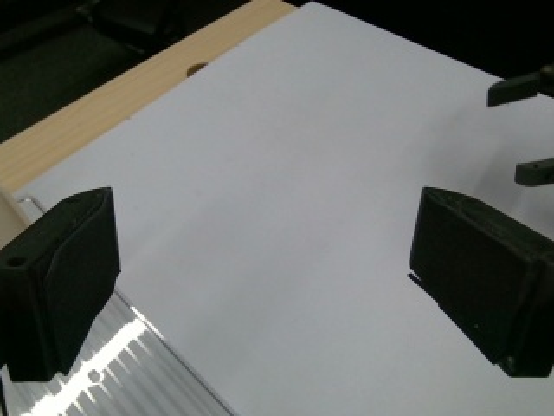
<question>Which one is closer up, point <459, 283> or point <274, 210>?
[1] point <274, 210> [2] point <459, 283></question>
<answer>2</answer>
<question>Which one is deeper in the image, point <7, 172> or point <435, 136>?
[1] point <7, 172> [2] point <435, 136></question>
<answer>2</answer>
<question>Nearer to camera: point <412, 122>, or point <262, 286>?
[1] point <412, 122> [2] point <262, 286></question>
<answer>2</answer>
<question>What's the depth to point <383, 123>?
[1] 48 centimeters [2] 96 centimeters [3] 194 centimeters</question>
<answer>1</answer>
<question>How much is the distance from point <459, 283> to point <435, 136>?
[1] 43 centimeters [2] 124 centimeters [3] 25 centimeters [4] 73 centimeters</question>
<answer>1</answer>
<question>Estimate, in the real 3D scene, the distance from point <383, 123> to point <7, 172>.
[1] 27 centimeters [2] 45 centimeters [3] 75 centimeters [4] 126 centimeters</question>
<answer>2</answer>
